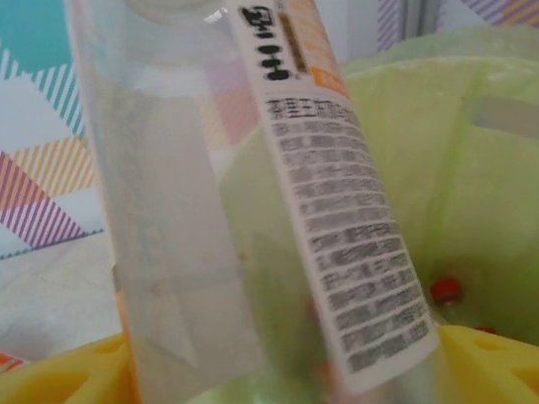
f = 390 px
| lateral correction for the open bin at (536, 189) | Right. |
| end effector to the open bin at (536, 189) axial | 7 in. |
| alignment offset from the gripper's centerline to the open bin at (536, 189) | 7 in to the right and 2 in down. |
